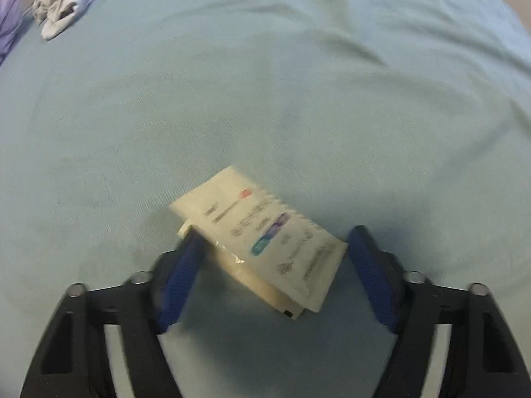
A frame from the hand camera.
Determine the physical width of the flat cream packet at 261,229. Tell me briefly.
To grasp the flat cream packet at 261,229, the gripper must open about 43 mm.
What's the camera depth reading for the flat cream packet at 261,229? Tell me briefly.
Measured from the camera, the flat cream packet at 261,229 is 109 mm away.
